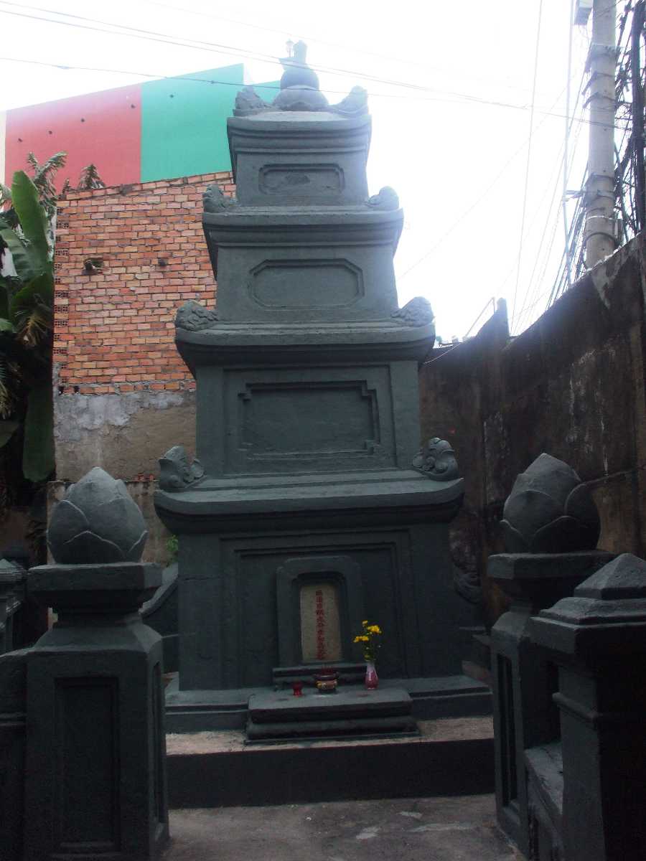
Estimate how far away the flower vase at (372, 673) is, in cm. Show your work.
Opposite edges: (371, 661), (371, 689)
True size: about 19.9 cm
Size in pixels = 689 - 661 = 28 px
Focal length: about 790 px
Distance = focal length * true size / size in pixels = 790 * 19.9 / 28 = 561.5 cm
